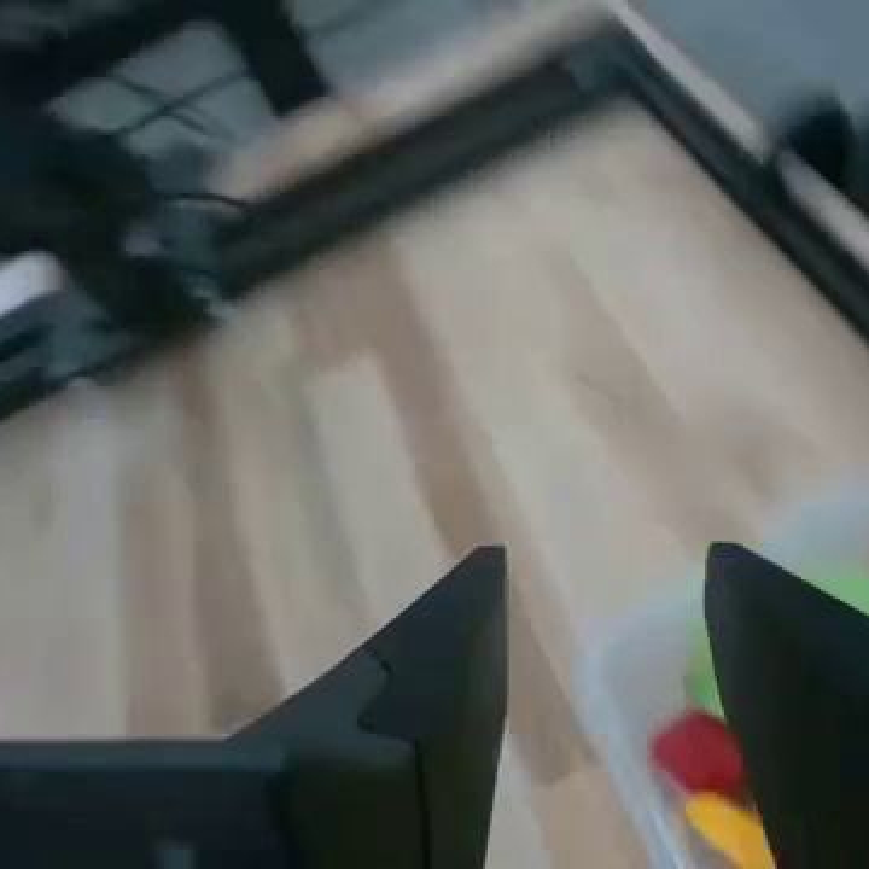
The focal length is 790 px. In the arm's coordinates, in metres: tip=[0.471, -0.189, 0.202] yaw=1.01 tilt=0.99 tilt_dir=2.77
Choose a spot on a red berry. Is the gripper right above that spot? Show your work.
Red berry: at (693, 749)
Spot straight below the gripper: (719, 804)
Error right in the image ≈ -0.006 m
Error up in the image ≈ 0.017 m
Image right, in the arm's axes = (cos(yaw), sin(yaw)) = (cos(1.01), sin(1.01)) = (0.532, 0.847)
Image up, in the arm's axes = (-sin(yaw), cos(yaw)) = (-0.847, 0.532)
Move = error right × image right + error up × image up = -0.006 × (0.532, 0.847) + 0.017 × (-0.847, 0.532) = (-0.018, 0.004) m
Goal = tip + move = (0.471, -0.189) + (-0.018, 0.004) = (0.453, -0.185) m
Length of the move = √((-0.018)² + 0.004²) = 0.018 m
Lined up (within 0.02 m)? 0.018 < 0.02, so yes
